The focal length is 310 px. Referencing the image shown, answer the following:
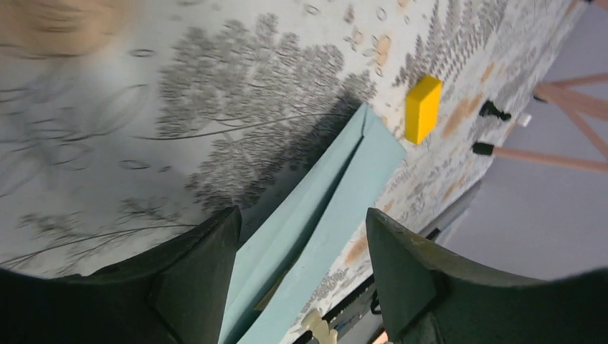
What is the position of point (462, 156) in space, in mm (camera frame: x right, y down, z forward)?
(222, -26, 434)

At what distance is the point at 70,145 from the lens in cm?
8.7

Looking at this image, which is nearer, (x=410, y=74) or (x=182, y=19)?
(x=182, y=19)

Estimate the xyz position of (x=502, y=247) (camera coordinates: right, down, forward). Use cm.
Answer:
(48.7, 17.9, 75.6)

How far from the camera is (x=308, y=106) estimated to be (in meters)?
0.15

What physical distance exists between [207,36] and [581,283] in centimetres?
10.5

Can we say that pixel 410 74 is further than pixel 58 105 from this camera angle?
Yes

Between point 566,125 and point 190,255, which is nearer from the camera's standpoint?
point 190,255

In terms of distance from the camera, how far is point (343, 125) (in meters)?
0.18

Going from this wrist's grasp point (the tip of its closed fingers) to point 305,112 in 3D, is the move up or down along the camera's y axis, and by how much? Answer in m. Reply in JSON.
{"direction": "up", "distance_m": 0.049}

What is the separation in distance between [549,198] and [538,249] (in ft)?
0.43

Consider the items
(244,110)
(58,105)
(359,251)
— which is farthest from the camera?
(359,251)

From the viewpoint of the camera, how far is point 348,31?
140mm

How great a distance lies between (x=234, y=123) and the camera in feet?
0.41

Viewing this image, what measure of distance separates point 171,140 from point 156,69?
0.085ft

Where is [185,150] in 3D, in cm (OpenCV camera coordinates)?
(-4.5, -0.9, 11.4)

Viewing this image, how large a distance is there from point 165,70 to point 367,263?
35.3 centimetres

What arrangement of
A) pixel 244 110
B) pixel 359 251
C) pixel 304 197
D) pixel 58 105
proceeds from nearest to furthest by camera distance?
pixel 58 105 < pixel 244 110 < pixel 304 197 < pixel 359 251

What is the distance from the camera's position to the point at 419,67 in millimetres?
205

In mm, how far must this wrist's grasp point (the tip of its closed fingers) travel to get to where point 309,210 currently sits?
56

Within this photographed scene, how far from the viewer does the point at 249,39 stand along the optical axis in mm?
108

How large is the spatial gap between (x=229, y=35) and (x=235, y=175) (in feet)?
0.20

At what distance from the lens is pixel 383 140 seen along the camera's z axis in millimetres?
218

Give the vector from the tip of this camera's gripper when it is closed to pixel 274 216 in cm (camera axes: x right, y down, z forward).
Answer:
(-1.6, 0.5, 2.8)

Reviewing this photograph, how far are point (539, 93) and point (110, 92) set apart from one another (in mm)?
546

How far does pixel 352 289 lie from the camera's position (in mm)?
407

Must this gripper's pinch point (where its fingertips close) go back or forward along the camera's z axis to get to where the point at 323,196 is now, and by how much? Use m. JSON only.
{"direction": "forward", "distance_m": 0.059}
